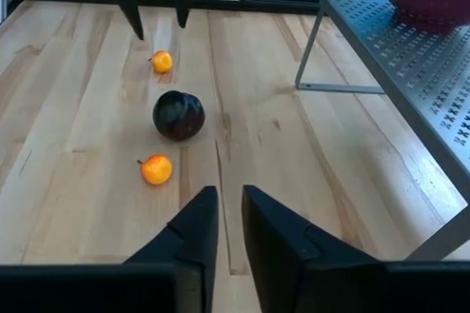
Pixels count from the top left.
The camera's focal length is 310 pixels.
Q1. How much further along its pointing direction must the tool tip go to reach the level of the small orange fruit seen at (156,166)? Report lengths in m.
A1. roughly 0.194 m

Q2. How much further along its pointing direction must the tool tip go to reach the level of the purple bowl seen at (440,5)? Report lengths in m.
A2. roughly 0.220 m

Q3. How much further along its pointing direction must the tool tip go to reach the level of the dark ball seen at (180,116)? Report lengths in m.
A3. roughly 0.238 m

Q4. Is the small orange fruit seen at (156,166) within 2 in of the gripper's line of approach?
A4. nope

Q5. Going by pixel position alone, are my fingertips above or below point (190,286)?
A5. above

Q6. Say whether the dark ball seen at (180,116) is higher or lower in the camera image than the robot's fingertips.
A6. higher

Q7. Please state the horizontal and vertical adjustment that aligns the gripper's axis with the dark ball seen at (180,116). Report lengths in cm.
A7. left by 3.9 cm and down by 2.8 cm

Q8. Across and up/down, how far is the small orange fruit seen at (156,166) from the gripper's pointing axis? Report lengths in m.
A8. left by 0.061 m and down by 0.070 m

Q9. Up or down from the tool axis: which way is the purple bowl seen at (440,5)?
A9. up

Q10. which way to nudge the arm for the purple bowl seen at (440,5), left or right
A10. right

